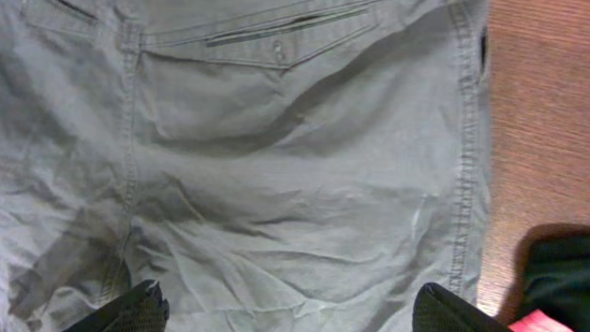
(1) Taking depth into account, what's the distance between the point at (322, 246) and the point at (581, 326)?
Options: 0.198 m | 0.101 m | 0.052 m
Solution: 0.198 m
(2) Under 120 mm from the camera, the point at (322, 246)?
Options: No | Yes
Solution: No
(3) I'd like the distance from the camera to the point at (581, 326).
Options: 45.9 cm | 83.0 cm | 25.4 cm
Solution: 25.4 cm
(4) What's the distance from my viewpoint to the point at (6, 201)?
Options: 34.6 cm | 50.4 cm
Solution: 34.6 cm
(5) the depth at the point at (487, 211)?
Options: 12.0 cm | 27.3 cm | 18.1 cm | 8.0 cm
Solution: 27.3 cm
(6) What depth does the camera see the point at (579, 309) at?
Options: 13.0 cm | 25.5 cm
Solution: 25.5 cm
